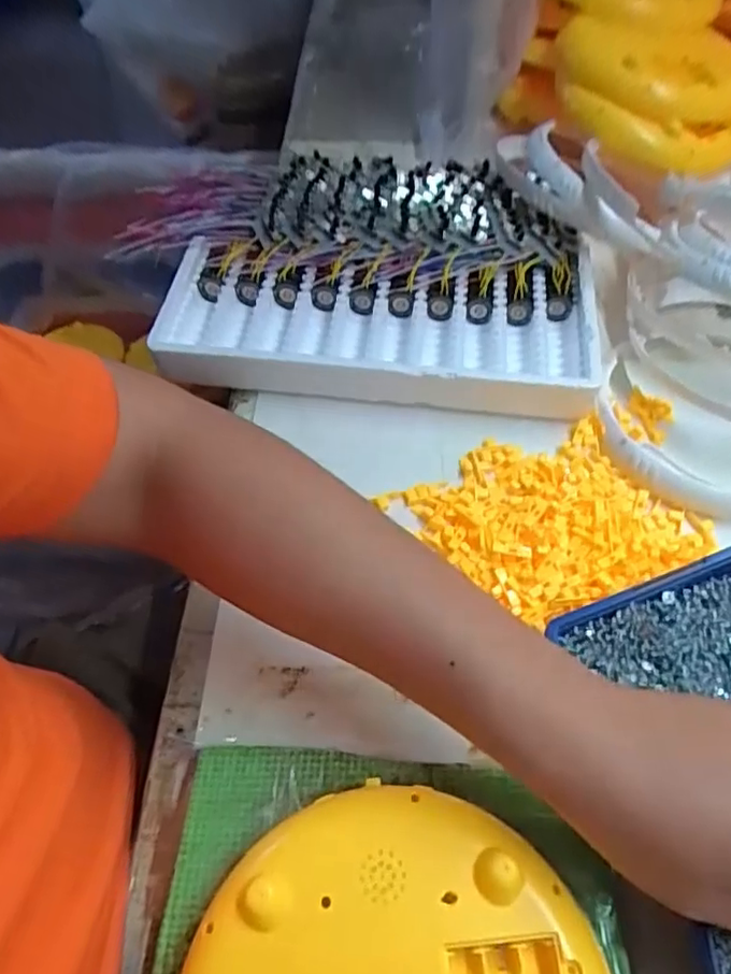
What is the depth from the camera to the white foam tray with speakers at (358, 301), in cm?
54.9
